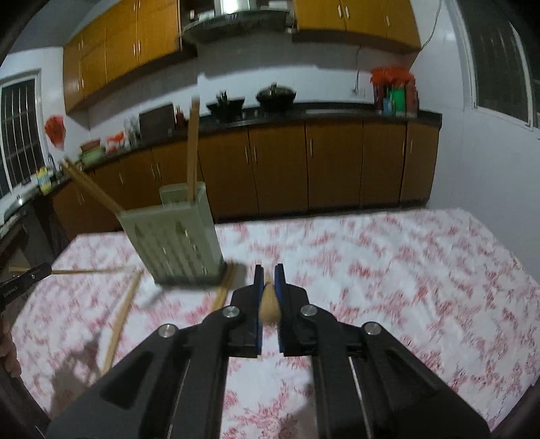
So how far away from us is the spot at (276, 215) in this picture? Maybe 1.63 m.
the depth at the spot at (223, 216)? Somewhere near 1.62 m.
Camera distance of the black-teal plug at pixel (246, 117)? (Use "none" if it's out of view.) none
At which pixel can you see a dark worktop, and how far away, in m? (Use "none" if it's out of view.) (337, 112), 1.32 m
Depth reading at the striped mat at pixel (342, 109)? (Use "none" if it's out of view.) none
